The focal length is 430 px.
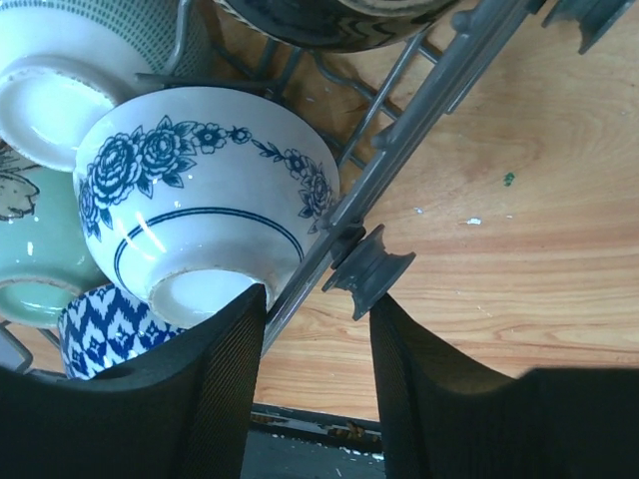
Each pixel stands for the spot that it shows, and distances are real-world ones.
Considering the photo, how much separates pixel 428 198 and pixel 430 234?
19 millimetres

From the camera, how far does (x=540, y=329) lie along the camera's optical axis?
20.1 centimetres

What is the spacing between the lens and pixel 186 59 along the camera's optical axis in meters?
0.16

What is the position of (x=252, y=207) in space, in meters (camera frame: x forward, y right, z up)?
(0.156, -0.024, 0.012)

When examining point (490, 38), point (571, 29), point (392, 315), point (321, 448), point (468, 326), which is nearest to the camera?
point (490, 38)

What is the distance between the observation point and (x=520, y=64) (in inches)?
6.24

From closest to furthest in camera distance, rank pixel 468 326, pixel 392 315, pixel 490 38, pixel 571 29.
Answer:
pixel 490 38
pixel 392 315
pixel 571 29
pixel 468 326

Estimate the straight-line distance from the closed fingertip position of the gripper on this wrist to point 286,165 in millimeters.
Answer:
50

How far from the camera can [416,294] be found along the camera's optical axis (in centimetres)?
22.8

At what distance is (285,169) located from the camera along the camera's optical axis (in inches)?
6.37

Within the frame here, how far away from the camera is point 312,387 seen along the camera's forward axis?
1.007ft

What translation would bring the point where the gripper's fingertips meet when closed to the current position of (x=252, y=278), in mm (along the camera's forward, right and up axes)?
(11, -24, 4)

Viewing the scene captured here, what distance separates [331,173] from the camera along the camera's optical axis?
189mm

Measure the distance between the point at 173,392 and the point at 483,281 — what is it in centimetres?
17.4

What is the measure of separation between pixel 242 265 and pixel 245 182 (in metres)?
0.03

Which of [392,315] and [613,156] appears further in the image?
[613,156]

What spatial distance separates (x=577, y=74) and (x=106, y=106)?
0.574 feet

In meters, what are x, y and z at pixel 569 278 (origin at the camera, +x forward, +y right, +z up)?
(0.184, 0.110, -0.017)

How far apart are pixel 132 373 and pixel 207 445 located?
19mm

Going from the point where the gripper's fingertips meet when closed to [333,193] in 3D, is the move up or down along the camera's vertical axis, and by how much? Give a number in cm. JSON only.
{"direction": "up", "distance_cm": 3.9}

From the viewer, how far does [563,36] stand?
5.84 inches

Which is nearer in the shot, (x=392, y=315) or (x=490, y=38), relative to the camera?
(x=490, y=38)

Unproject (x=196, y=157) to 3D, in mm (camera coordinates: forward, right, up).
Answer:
(150, -42, 28)

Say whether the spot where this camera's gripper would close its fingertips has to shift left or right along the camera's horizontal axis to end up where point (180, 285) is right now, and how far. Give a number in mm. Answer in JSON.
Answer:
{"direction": "left", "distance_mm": 52}

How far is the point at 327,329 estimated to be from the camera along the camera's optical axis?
10.74 inches

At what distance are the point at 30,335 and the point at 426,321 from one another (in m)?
0.52
